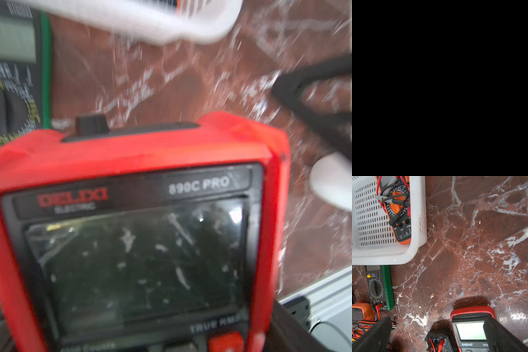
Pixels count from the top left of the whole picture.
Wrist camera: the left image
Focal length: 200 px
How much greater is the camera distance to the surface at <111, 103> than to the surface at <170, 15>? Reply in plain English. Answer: Subtracting the depth of the surface at <170, 15> from that of the surface at <111, 103> gives 0.085 m.
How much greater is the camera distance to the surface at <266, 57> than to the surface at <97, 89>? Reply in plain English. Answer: Subtracting the depth of the surface at <97, 89> from that of the surface at <266, 57> gives 0.096 m.
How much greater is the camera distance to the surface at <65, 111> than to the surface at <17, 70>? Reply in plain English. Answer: Subtracting the depth of the surface at <17, 70> from that of the surface at <65, 111> gives 0.044 m.
